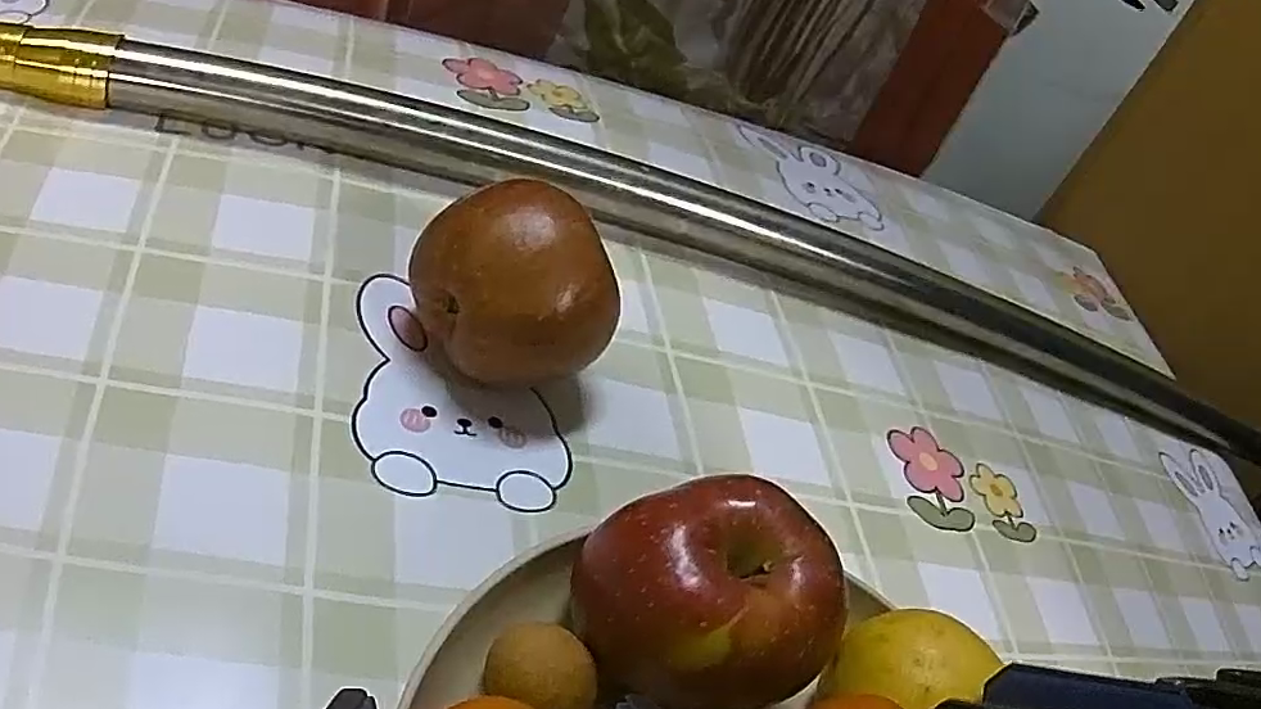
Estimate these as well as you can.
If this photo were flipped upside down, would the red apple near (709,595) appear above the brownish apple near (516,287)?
yes
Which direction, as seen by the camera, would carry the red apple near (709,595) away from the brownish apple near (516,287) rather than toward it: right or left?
right
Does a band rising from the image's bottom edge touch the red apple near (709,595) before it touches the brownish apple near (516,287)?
yes
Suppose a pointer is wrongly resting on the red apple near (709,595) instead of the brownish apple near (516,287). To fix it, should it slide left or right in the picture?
left
